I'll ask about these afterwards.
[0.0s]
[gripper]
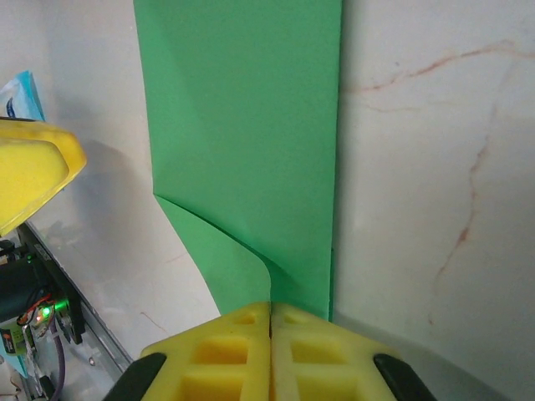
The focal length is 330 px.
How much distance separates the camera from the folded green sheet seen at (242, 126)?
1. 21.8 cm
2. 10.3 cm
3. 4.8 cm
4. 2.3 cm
2. 10.3 cm
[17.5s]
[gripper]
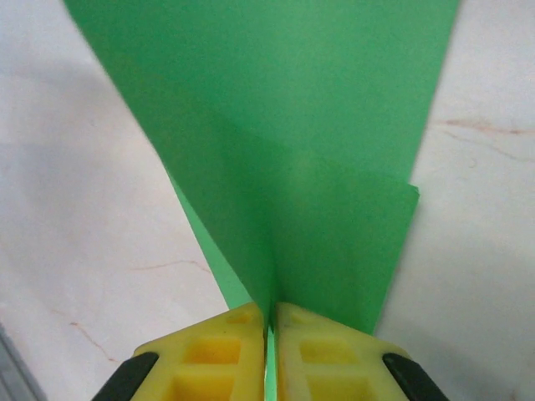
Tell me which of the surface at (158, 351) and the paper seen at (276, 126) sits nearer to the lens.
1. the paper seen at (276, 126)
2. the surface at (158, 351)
2. the surface at (158, 351)
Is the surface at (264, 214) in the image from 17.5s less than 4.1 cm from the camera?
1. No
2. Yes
1. No
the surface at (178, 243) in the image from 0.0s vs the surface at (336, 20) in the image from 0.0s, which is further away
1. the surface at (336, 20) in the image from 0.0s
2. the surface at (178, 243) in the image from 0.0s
2. the surface at (178, 243) in the image from 0.0s
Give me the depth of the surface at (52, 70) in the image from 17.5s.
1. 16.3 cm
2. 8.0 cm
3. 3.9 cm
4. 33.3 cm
1. 16.3 cm
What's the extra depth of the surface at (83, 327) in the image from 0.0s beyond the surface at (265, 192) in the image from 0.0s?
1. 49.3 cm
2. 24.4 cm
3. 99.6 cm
2. 24.4 cm
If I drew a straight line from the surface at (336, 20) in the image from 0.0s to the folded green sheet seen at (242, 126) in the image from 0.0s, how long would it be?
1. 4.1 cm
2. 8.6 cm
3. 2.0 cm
1. 4.1 cm
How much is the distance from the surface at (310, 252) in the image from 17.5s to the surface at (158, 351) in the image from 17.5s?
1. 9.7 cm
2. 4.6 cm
2. 4.6 cm
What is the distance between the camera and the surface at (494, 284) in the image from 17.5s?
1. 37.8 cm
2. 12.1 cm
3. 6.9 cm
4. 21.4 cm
3. 6.9 cm
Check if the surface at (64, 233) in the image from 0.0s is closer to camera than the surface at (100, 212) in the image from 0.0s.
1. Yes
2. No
2. No
